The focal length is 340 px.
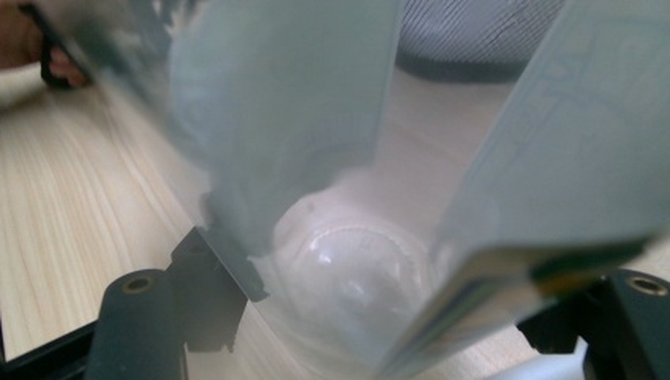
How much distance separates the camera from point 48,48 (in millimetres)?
271

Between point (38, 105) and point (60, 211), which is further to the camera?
point (38, 105)

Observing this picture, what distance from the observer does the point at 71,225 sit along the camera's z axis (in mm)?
201

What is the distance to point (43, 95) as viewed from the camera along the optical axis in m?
0.297

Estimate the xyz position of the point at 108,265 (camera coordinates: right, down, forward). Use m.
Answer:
(-0.120, 0.040, 0.181)

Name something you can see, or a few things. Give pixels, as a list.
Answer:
- bottle (348, 269)

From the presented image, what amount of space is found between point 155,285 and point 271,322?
0.094 m

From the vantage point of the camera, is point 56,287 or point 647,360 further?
point 56,287

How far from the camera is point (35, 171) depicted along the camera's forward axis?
0.235m

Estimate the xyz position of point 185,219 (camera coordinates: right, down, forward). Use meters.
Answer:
(-0.085, 0.017, 0.195)

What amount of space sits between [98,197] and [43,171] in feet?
0.195

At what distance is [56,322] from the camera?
16.5cm

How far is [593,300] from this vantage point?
7.1 centimetres

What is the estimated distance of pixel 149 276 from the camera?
6.8 centimetres

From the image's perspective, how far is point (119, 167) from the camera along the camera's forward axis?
228 millimetres

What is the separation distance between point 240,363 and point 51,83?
0.303m

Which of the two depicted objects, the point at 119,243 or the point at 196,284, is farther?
the point at 119,243
